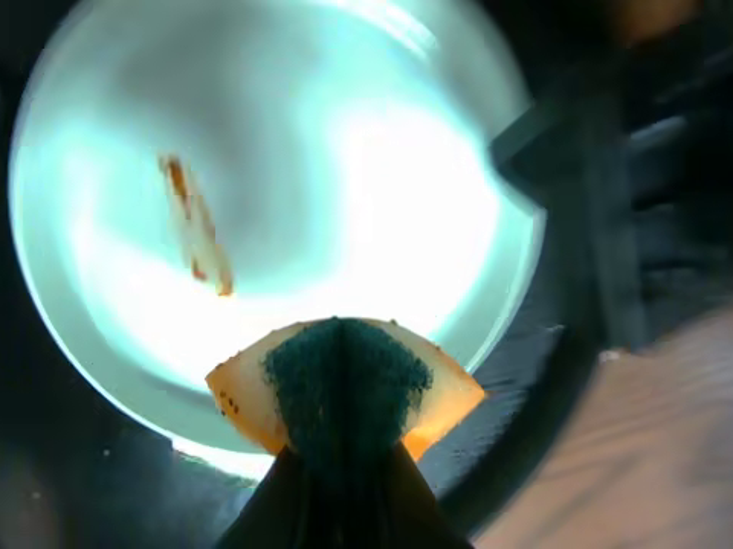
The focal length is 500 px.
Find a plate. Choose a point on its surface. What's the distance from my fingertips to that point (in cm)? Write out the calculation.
Where the fingertips would meet: at (336, 450), depth ≈ 9.5 cm
Plate: at (293, 170), depth ≈ 19.0 cm
Ahead = object depth - fingertip depth = 19.0 - 9.5 = 9.5 cm
Right of the fingertips ≈ -1.7 cm
Down from the fingertips ≈ -7.4 cm
Total distance = sqrt(ahead^2 + right^2 + down^2) = sqrt(9.5^2 + (-1.7)^2 + (-7.4)^2) = 12.2 cm
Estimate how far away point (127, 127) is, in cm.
17.1
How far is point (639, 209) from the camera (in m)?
0.10
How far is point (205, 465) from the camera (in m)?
0.21
